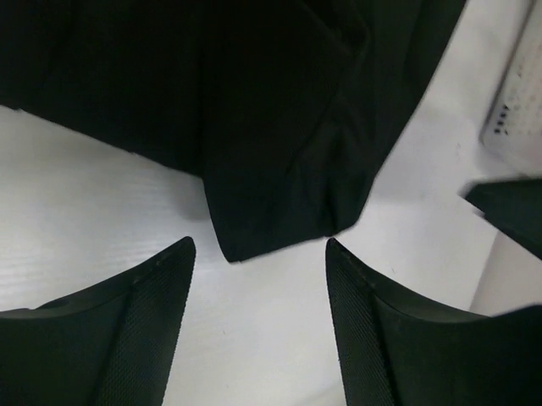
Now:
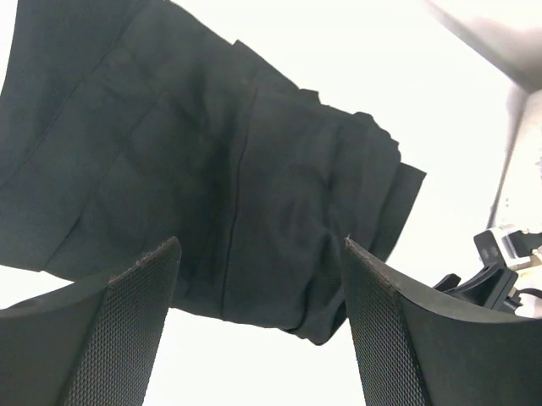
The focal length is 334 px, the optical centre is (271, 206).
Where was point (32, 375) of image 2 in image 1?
on the gripper
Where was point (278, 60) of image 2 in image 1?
out of view
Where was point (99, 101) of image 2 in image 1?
out of view
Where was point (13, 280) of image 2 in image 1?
out of view
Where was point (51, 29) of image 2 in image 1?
out of view
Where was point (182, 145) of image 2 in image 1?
out of view
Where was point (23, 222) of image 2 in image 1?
out of view
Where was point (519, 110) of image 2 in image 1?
out of view
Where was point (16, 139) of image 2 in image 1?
out of view
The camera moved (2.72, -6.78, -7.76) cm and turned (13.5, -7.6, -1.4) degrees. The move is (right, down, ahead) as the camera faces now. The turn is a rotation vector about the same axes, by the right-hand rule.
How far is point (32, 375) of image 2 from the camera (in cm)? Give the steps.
Match in image 1: it moves with the camera, so can't triangulate
Depth by eye ≈ 6.2 cm
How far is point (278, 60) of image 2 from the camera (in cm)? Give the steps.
Match in image 1: out of view, so can't triangulate
Depth by eye ≈ 28.6 cm
